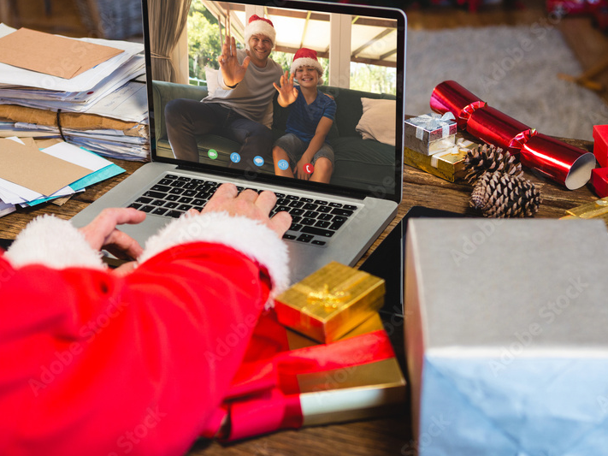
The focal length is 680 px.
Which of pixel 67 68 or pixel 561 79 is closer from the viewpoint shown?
pixel 67 68

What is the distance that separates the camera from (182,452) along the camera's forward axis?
0.58m

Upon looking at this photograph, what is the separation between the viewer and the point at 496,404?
0.54m

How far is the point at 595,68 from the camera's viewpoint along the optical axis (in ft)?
9.91

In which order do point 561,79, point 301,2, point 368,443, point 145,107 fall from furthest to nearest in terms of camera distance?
point 561,79 → point 145,107 → point 301,2 → point 368,443

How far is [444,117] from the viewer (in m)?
1.06

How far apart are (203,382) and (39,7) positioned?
4042mm

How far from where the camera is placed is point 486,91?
3.01m

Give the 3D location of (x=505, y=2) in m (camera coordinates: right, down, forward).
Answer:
(1.21, -1.35, 4.06)

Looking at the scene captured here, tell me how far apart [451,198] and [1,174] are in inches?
26.1

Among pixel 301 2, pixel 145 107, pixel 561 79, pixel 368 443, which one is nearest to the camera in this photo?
pixel 368 443

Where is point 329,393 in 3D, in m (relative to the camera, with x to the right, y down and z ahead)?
(0.02, 0.15, 0.64)

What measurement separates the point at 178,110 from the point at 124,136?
12 centimetres

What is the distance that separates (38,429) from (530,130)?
0.82m

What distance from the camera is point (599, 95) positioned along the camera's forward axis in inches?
116

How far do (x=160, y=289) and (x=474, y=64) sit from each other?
2.94 metres

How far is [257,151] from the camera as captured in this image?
0.99 meters

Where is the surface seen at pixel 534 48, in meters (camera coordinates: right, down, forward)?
(1.16, -0.90, 3.42)

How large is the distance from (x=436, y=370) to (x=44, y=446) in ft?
0.99

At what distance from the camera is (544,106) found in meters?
2.85

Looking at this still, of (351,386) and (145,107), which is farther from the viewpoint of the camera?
(145,107)

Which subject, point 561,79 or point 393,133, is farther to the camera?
point 561,79

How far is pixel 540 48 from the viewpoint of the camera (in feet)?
11.2
